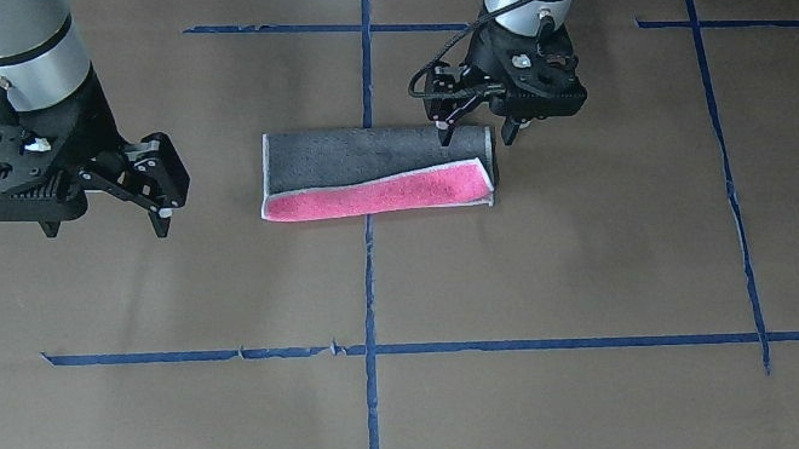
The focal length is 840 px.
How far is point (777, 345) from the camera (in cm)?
85.3
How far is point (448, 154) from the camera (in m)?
0.916
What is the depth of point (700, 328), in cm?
85.5
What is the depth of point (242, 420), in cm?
80.4
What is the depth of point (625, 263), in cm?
88.7
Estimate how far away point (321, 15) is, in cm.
100.5
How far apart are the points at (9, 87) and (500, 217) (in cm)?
51.3
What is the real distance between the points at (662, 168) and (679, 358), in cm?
21.9
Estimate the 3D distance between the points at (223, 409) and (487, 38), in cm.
43.1
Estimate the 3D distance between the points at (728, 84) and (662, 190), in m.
0.174
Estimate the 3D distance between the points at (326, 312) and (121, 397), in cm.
21.2
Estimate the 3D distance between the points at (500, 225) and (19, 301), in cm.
49.7
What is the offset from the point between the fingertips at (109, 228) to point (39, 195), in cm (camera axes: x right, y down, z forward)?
2.6, -1.6, -18.4
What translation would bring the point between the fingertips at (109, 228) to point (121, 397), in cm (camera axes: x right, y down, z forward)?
-2.7, 16.1, 10.1
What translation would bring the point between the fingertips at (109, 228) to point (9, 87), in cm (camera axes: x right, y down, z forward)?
0.9, -8.2, -18.8
